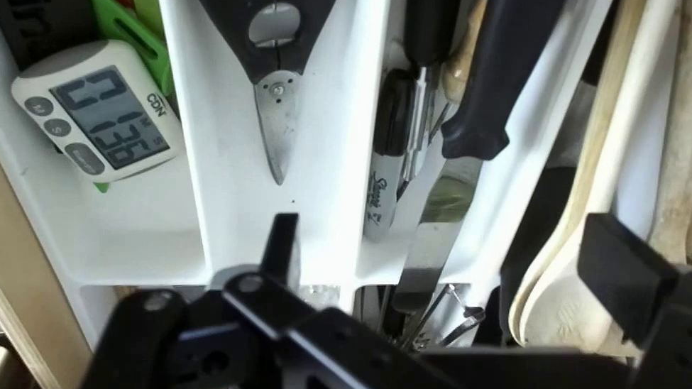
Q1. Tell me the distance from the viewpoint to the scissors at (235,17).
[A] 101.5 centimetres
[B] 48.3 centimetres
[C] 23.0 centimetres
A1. [C] 23.0 centimetres

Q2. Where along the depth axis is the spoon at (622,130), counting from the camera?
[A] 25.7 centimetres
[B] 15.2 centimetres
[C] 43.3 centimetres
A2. [A] 25.7 centimetres

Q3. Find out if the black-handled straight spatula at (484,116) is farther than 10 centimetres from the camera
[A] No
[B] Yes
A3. [B] Yes

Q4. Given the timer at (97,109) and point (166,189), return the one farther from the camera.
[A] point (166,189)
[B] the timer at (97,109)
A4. [A] point (166,189)

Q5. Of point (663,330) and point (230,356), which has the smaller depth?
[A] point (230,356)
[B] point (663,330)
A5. [B] point (663,330)

